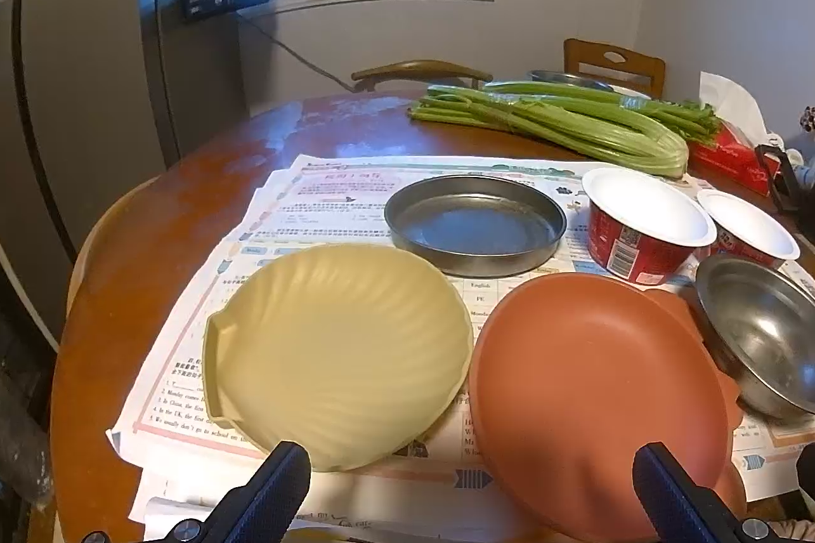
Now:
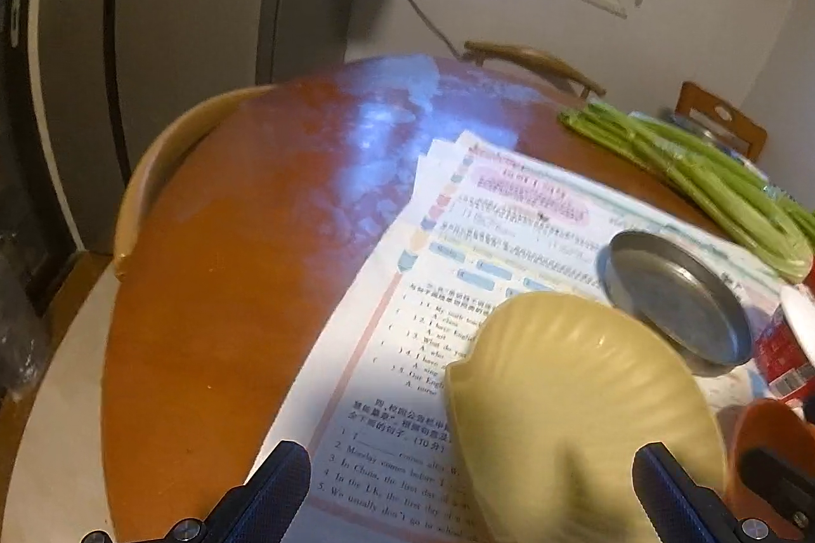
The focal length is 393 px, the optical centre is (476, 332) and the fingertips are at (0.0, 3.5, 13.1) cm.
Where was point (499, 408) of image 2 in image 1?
[254, 341]
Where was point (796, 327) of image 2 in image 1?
[606, 198]
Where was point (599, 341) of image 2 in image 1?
[344, 273]
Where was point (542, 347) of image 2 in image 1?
[293, 291]
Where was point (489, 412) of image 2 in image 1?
[244, 345]
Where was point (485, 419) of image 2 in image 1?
[241, 349]
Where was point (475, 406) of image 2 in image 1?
[234, 343]
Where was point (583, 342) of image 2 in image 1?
[326, 278]
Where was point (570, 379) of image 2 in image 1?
[318, 309]
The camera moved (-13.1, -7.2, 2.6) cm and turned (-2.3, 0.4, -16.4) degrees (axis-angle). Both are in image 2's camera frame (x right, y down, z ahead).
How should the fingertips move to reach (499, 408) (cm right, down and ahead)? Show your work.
Same point in image 1: (254, 341)
Lens distortion: too large to triangulate
Depth ≈ 17.1 cm
Right of the camera = (x - centre x) × depth / focal length = (499 - 476) × 17.1 / 393 = 1.0 cm
Down from the camera = (y - centre y) × depth / focal length = (408 - 332) × 17.1 / 393 = 3.3 cm
From the fingertips = (right, down, depth) - fingertips = (1.0, 3.3, 17.1) - (0.0, 3.5, 13.1) = (1.0, -0.2, 4.0) cm
Would the fingertips close on that exact spot? no
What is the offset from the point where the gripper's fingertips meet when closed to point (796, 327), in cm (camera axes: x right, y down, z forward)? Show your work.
Same point in image 1: (606, 198)
Lens distortion: too large to triangulate
Depth ≈ 22.1 cm
Right of the camera ≈ 24.0 cm
Down from the camera ≈ -0.4 cm
From the fingertips = (right, down, depth) - fingertips = (24.0, -0.4, 22.1) - (0.0, 3.5, 13.1) = (24.0, -3.9, 9.0) cm
Would the fingertips close on that exact spot? no
